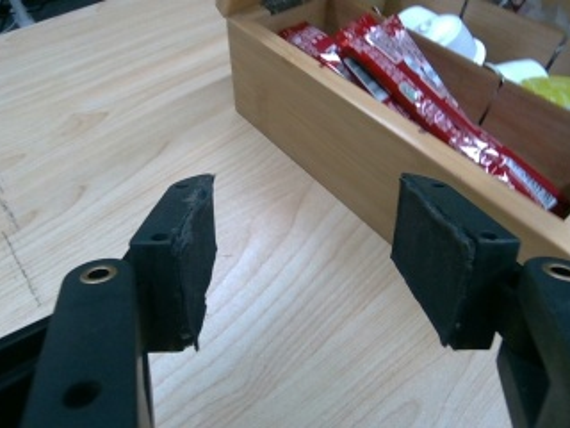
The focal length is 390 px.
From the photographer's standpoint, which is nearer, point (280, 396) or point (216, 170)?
point (280, 396)

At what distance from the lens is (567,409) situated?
55 millimetres

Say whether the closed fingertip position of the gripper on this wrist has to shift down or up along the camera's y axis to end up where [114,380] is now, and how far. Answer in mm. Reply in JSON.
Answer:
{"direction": "down", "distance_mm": 20}

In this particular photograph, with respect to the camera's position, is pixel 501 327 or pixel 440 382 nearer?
pixel 501 327

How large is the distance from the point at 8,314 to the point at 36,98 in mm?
193

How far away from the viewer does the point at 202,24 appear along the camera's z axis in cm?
38.8

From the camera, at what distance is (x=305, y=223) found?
0.241 meters

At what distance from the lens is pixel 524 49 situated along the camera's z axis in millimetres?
255

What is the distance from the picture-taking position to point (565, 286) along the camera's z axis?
0.068 metres

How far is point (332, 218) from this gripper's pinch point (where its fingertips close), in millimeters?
133

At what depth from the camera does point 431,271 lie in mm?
92

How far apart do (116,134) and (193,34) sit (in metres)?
0.150

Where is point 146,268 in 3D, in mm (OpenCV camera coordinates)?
(-28, 11, 77)

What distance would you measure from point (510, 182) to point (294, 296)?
0.404 feet

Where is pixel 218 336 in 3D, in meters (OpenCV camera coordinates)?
(-0.034, 0.063, 0.197)

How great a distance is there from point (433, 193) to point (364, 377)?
0.400 feet

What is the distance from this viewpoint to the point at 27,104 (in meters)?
0.307

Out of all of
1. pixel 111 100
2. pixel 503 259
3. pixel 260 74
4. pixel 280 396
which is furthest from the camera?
pixel 111 100

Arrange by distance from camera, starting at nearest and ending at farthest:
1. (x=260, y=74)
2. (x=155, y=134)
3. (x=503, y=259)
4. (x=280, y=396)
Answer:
(x=503, y=259) < (x=280, y=396) < (x=260, y=74) < (x=155, y=134)

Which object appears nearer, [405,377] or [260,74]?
[405,377]

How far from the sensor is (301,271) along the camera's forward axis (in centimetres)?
22.0

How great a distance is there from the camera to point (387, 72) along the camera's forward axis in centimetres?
20.4

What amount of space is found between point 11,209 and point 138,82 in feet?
0.478

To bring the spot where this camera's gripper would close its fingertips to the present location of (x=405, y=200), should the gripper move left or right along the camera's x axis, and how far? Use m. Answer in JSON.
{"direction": "right", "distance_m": 0.024}

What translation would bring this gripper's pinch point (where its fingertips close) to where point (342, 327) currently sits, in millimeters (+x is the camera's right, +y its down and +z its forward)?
(22, 57, 89)

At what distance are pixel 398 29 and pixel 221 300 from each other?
183 mm

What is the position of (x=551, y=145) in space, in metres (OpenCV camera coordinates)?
(0.142, -0.037, 0.206)
